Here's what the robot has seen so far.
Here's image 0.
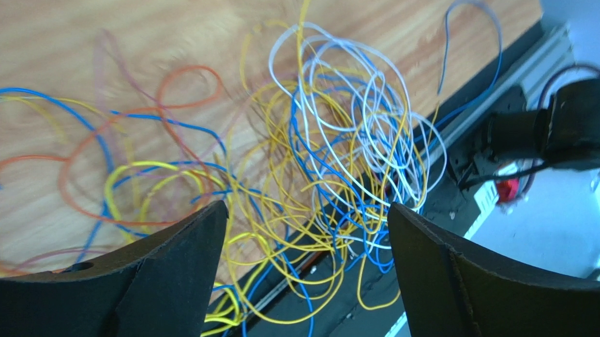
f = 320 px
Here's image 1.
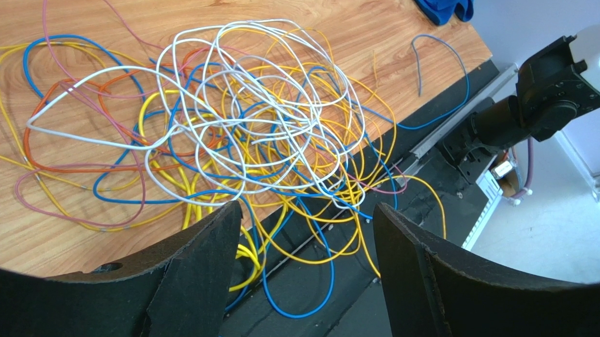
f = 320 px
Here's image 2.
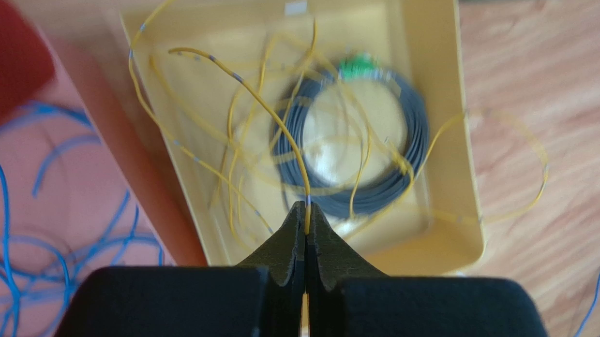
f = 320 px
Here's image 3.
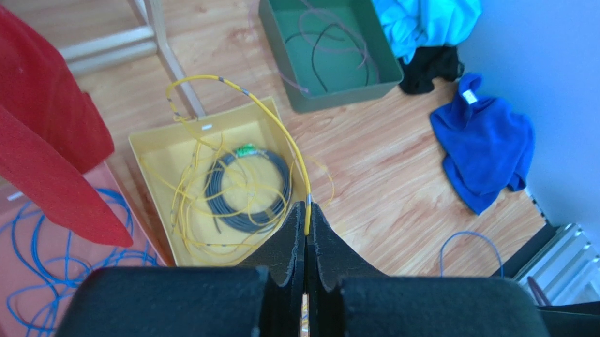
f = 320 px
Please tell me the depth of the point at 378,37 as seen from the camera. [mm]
536 millimeters

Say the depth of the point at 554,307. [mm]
262 millimeters

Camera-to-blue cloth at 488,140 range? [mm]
528 millimeters

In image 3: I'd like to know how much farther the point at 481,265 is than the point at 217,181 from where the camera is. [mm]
92 millimeters

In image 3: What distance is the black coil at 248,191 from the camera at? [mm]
446 millimeters

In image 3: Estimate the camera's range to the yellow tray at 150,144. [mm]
404 millimeters

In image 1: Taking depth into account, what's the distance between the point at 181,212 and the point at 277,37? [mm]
211 millimeters

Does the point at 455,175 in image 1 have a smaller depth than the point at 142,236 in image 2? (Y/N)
N

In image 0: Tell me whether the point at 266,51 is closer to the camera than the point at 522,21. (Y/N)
Y

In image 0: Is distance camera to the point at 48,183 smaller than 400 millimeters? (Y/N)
Y

